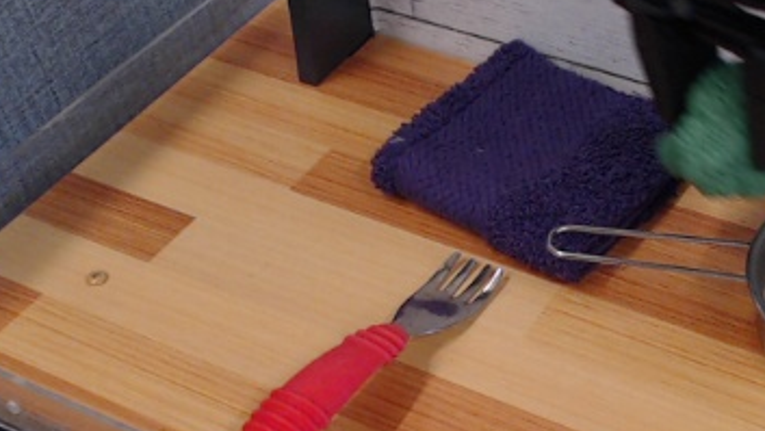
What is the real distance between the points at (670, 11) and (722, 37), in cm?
2.2
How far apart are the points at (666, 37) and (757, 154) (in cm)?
5.1
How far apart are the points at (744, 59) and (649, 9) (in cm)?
4.5
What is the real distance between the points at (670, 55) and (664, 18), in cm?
1.5
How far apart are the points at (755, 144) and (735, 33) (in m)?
0.04
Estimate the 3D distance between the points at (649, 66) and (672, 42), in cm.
1.2
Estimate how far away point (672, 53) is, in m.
0.45
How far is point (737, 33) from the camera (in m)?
0.42
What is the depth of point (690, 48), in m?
0.46
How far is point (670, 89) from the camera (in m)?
0.46
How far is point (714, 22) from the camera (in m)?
0.43
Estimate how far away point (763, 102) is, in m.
0.42
